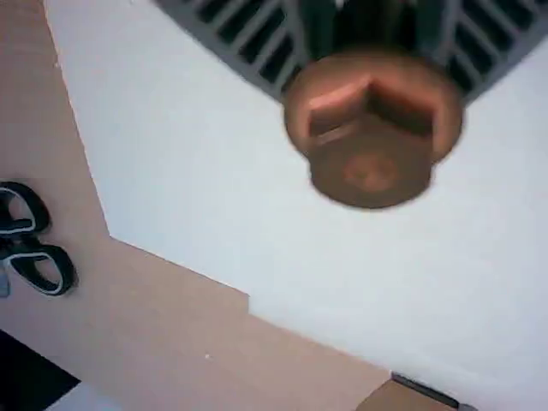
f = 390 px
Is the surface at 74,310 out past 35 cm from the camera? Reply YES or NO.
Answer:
NO
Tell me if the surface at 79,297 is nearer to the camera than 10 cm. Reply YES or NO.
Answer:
NO
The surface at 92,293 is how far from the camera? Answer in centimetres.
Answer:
Approximately 20 cm.
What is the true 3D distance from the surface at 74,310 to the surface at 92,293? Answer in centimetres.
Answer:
It comes to 1 cm.
